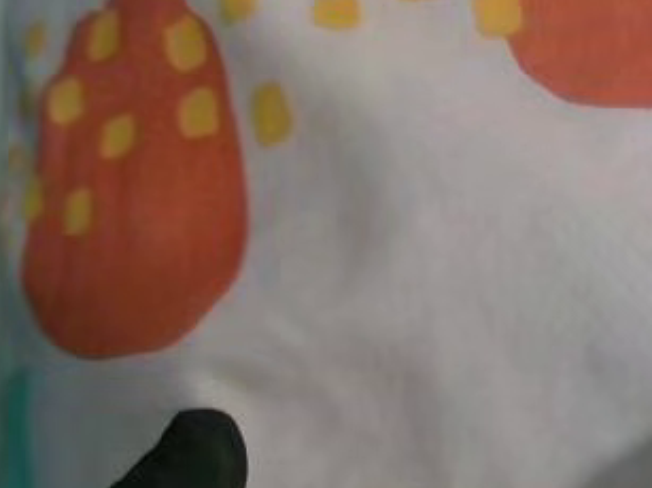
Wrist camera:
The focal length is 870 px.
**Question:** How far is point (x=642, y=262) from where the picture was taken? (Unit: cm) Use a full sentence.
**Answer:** From the lens, point (x=642, y=262) is about 10.4 centimeters away.

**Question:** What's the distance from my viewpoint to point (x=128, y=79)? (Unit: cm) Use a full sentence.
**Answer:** From the lens, point (x=128, y=79) is about 15.1 centimeters away.

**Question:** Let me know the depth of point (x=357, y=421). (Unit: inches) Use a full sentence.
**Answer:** Point (x=357, y=421) appears at a camera distance of 4.5 inches.

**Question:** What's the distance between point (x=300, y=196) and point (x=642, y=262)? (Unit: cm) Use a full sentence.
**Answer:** The straight-line distance between point (x=300, y=196) and point (x=642, y=262) is 4.8 centimeters.

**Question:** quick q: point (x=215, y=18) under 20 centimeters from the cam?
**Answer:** yes

